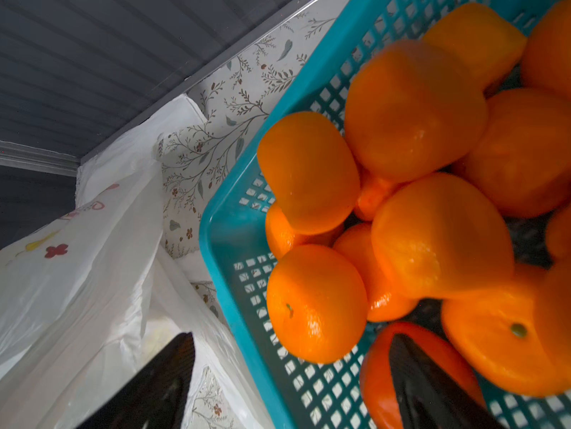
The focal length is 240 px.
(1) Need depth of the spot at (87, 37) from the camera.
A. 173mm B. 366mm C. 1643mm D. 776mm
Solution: B. 366mm
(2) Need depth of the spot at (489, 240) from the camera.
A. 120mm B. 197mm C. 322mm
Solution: A. 120mm
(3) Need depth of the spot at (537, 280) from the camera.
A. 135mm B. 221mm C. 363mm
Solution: A. 135mm
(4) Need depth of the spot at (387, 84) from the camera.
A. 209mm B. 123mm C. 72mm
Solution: B. 123mm
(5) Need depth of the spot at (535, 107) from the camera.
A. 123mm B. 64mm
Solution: A. 123mm
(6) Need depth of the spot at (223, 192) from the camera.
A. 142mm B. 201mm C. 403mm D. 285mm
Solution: B. 201mm
